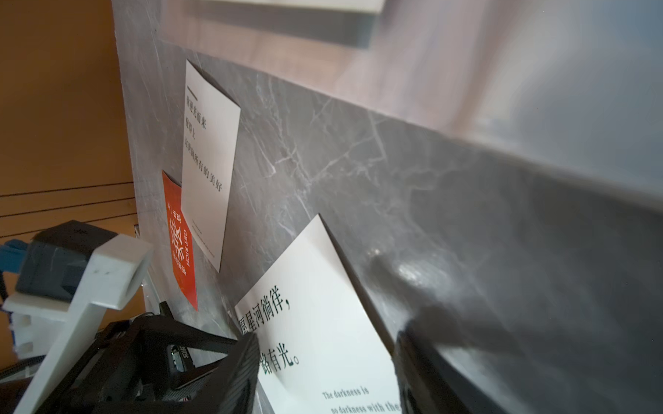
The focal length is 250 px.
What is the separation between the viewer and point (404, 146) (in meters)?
0.084

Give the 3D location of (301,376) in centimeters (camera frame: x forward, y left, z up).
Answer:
(15.6, 1.9, -9.9)

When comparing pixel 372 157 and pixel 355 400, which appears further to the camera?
pixel 355 400

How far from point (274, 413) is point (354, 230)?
17.4 cm

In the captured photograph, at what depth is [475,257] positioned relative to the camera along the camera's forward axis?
75 mm

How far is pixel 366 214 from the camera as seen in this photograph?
10.0cm

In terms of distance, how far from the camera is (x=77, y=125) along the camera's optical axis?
1.325ft

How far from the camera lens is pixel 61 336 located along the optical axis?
0.119 metres

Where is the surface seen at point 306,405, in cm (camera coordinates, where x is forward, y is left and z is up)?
(15.6, 1.6, -11.6)

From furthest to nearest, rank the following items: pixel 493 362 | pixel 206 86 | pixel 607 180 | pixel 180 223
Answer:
pixel 180 223 → pixel 206 86 → pixel 493 362 → pixel 607 180

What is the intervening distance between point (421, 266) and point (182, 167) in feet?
0.800

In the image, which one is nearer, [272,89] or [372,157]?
[372,157]

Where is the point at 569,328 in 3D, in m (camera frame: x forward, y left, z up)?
(0.063, -0.059, -0.028)

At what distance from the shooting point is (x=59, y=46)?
1.147 feet

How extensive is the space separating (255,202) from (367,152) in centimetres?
9.1

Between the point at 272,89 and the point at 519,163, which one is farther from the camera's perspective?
the point at 272,89

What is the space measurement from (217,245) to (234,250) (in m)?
0.031

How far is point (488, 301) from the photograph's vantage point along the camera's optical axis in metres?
0.075

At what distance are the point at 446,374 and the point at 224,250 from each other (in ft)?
0.582

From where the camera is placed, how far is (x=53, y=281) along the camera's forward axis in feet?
0.390

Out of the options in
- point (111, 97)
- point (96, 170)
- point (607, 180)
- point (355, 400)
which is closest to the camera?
point (607, 180)

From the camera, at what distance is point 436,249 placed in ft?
0.272

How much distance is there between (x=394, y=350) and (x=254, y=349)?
55mm
